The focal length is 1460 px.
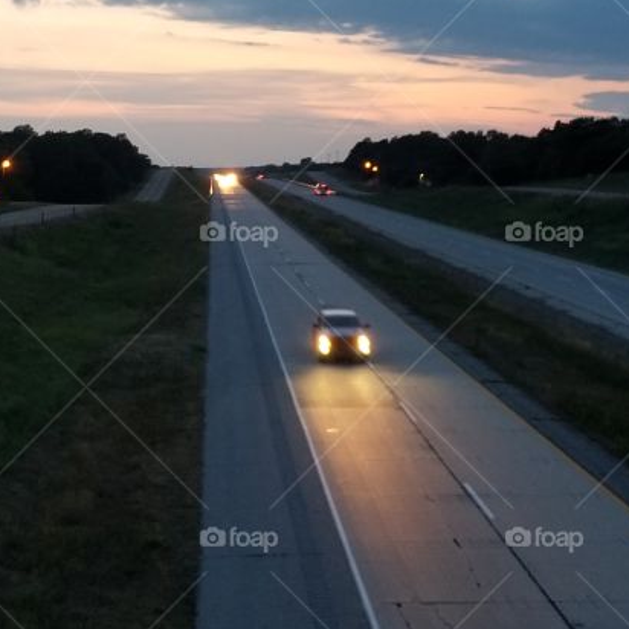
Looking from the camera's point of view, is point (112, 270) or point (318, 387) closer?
point (318, 387)

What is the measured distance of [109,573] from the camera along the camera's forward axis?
1566 centimetres

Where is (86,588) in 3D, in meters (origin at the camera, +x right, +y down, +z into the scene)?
(-2.35, 2.81, 15.11)

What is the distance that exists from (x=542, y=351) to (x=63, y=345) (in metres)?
11.7

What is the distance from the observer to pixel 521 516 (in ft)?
59.5

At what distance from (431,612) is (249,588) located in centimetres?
204

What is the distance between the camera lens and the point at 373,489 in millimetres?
19678

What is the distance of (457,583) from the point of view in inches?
591

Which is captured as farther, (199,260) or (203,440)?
(199,260)

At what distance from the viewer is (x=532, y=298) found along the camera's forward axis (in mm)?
51877

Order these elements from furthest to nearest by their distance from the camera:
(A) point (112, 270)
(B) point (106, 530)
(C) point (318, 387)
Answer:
(A) point (112, 270), (C) point (318, 387), (B) point (106, 530)

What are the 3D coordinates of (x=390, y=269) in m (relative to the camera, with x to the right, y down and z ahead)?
(3.18, -1.92, 62.27)

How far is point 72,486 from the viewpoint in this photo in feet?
64.7

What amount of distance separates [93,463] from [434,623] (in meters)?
8.91

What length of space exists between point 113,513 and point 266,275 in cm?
4093

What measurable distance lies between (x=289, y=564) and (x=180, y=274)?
43.8m

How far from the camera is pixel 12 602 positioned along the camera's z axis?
14.4m

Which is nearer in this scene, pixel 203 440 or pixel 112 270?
pixel 203 440

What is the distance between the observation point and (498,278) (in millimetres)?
60664

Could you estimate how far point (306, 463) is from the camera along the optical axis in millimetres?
21535

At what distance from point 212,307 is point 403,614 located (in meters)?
33.1

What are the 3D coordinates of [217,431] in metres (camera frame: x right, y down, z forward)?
(-1.62, 1.94, 24.49)

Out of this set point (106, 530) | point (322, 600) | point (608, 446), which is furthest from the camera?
point (608, 446)
